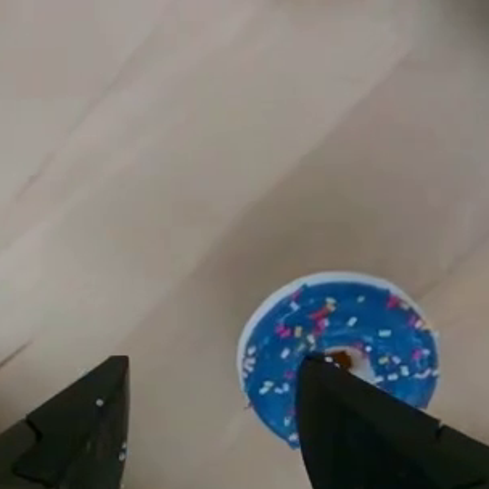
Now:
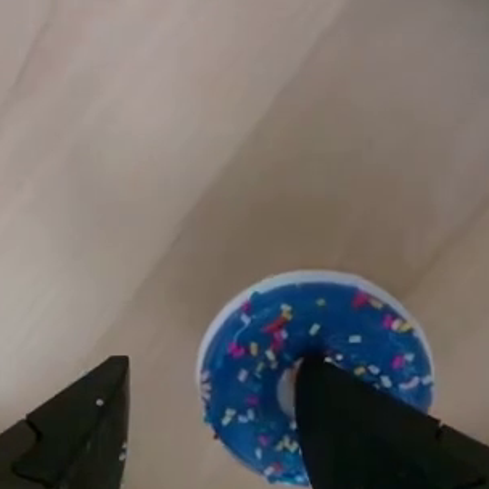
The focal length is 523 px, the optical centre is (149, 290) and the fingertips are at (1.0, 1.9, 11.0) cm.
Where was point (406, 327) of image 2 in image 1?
[425, 327]
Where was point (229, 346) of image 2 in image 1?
[276, 327]
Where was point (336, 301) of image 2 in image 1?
[373, 300]
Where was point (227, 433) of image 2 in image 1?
[261, 402]
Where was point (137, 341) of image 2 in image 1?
[180, 322]
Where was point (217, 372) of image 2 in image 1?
[262, 349]
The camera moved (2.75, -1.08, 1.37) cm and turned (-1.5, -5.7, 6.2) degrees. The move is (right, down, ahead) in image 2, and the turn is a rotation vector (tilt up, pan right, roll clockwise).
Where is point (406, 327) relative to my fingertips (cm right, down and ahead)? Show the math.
Match in image 1: (425, 327)
Lens distortion: small
With the camera's turn undone = (425, 327) rotated by (1.5, 5.7, -6.2) degrees = (497, 280)
Shift in x = 497 - 406 = 91 px
Pixels from centre = 497 - 149 = 348 px
Depth = (focal length * move right - pixels from centre * move ahead) / shift = (523 * 2.75 - 348 * 1.37) / 91 = (1438.25 - 476.76) / 91 = 961.49 / 91 = 10.6 cm
Right of the camera = (x - centre x) * depth / focal length = (406 - 149) * 10.6 / 523 = 5.2 cm
Down from the camera = (y - centre y) * depth / focal length = (327 - 290) * 10.6 / 523 = 0.7 cm
Offset = (right, down, depth) - fingertips = (5.2, 0.7, 10.6) - (1.0, 1.9, 11.0) = (4.2, -1.2, -0.4) cm
Would closing now pinch that exact spot? maybe
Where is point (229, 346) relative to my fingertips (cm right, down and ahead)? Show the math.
Match in image 1: (276, 327)
Lens distortion: small
With the camera's turn undone = (276, 327) rotated by (1.5, 5.7, -6.2) degrees = (335, 297)
Shift in x = 335 - 229 = 106 px
Pixels from centre = 335 - 149 = 186 px
Depth = (focal length * move right - pixels from centre * move ahead) / shift = (523 * 2.75 - 186 * 1.37) / 106 = (1438.25 - 254.82) / 106 = 1183.43 / 106 = 11.2 cm
Right of the camera = (x - centre x) * depth / focal length = (229 - 149) * 11.2 / 523 = 1.7 cm
Down from the camera = (y - centre y) * depth / focal length = (346 - 290) * 11.2 / 523 = 1.2 cm
Offset = (right, down, depth) - fingertips = (1.7, 1.2, 11.2) - (1.0, 1.9, 11.0) = (0.7, -0.7, 0.2) cm
Would closing now pinch that exact spot? yes
